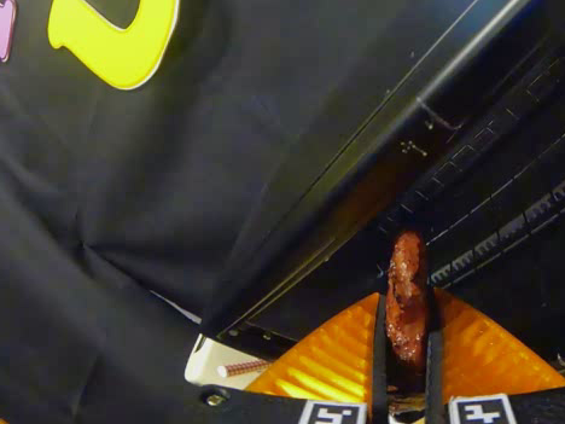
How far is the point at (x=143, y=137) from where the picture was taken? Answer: approximately 658 mm
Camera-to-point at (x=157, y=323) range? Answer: approximately 926 mm
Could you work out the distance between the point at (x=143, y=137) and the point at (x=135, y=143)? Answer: approximately 31 mm
